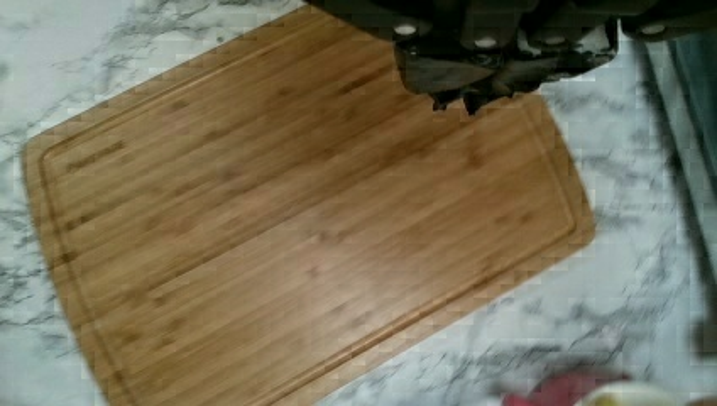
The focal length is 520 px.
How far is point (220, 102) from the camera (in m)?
0.442
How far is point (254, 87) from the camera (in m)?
0.445
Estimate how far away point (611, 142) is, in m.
0.468
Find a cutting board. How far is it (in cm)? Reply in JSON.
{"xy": [284, 217], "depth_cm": 42.8}
